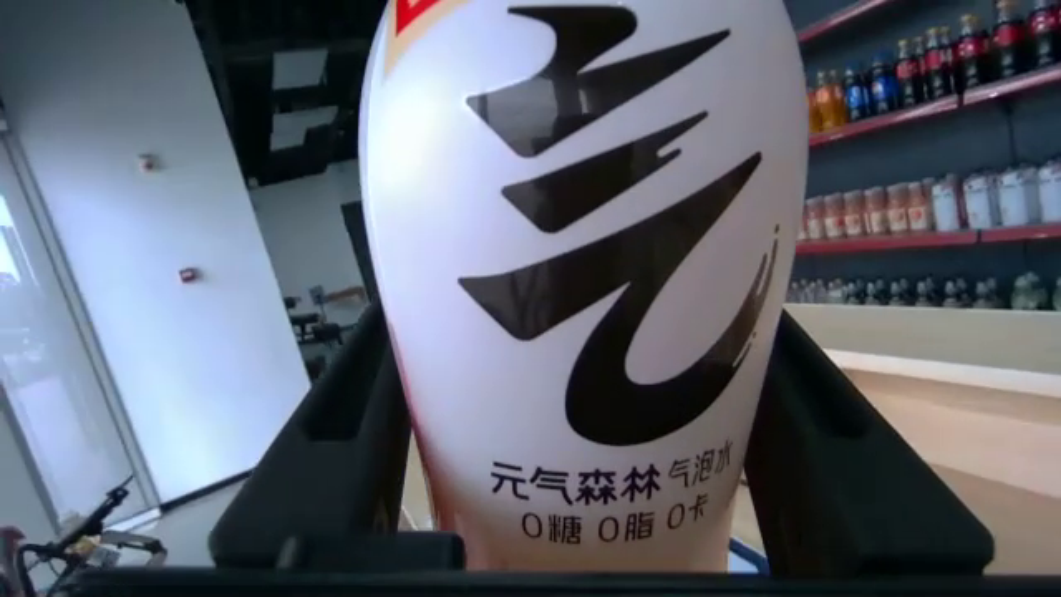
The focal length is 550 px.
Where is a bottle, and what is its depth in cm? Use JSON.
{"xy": [907, 67], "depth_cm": 174.5}
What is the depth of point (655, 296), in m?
0.07
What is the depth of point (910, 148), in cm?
190.5
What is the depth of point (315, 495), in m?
0.07
